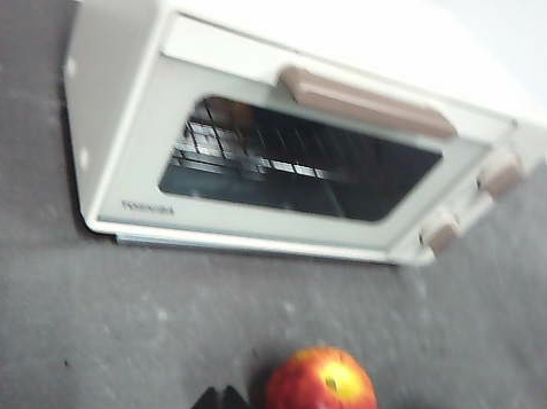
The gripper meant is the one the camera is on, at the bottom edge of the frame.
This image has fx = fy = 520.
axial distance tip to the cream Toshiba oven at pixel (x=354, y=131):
285 mm.
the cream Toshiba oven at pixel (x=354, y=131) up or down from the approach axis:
Up.
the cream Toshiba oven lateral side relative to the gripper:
Right.
